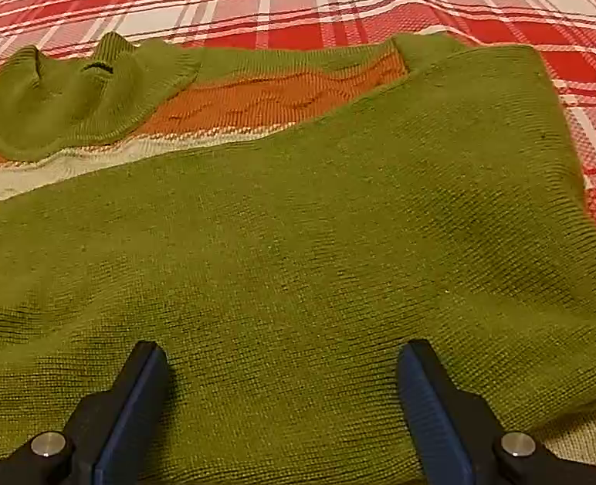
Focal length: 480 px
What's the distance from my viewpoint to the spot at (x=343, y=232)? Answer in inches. 5.5 inches
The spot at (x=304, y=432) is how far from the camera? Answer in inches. 4.1 inches
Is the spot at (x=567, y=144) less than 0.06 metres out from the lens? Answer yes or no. no
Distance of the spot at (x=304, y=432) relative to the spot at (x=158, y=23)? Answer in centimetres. 27.4 centimetres
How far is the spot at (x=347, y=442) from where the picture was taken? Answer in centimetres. 10.3 centimetres
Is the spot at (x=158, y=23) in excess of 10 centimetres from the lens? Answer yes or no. yes
